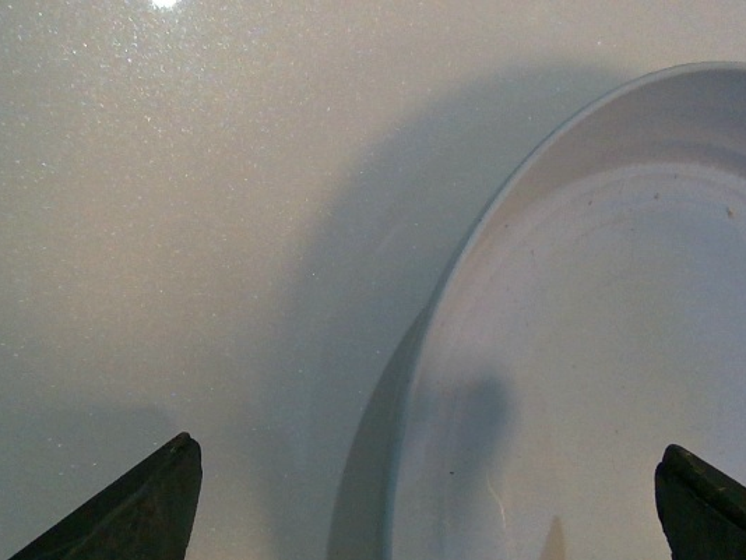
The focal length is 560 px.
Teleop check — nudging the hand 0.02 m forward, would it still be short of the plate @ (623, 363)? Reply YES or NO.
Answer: YES
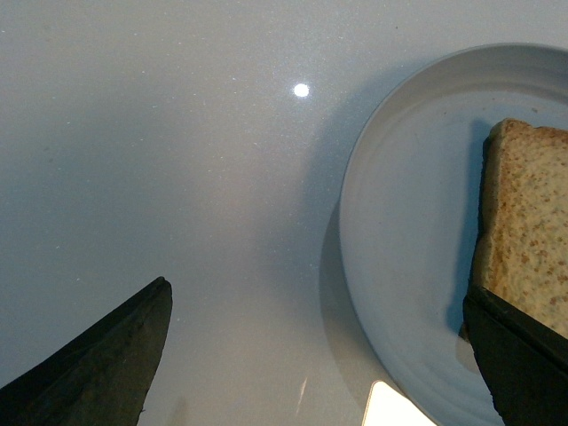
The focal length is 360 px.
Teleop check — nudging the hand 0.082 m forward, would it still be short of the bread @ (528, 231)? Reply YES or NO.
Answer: NO
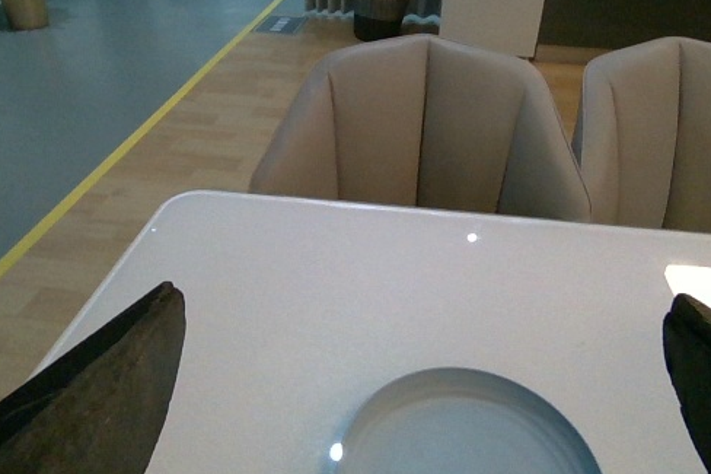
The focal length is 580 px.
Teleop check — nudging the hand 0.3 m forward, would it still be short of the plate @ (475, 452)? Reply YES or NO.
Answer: NO
